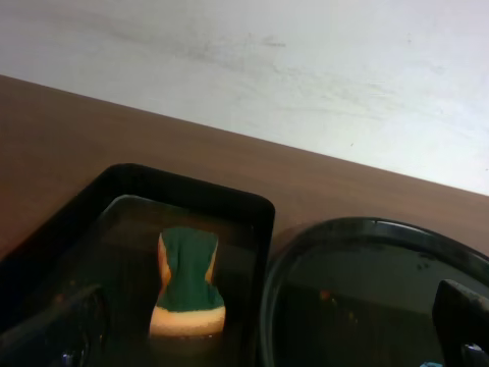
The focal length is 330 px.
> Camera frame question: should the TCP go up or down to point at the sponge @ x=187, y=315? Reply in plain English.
Down, in its own frame.
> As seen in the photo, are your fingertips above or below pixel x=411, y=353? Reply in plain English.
The fingertips appear above pixel x=411, y=353 in the photo.
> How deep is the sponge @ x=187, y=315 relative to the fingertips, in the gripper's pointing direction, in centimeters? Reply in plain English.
Approx. 10 cm.
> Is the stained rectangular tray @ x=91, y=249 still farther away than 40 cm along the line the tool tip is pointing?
No.
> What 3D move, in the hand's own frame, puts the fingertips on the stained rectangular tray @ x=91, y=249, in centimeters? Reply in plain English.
Move the gripper 17 cm to the left, 11 cm down and 17 cm forward.
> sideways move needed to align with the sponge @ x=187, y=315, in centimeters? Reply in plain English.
Should be 6 cm to the left.
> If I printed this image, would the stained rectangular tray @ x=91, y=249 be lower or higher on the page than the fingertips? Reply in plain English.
In the image, the stained rectangular tray @ x=91, y=249 appears higher than the fingertips.
